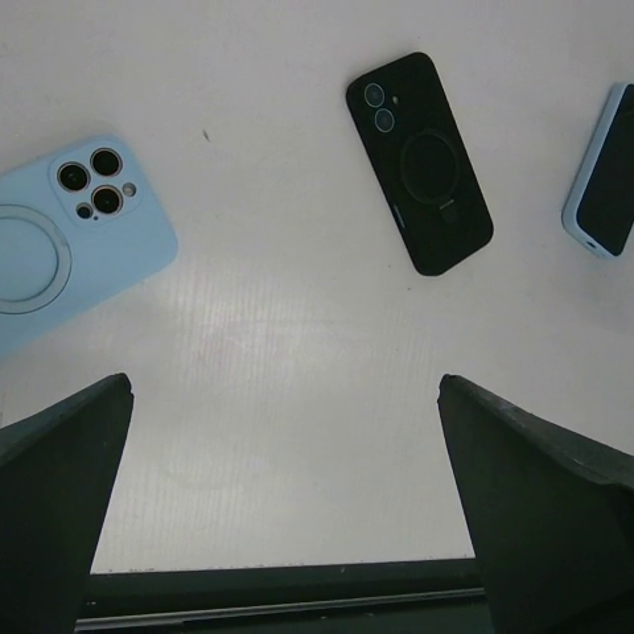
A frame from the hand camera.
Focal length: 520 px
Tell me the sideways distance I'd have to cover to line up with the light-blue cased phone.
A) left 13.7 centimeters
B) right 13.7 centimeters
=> A
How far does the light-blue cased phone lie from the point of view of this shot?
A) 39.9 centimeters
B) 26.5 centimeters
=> B
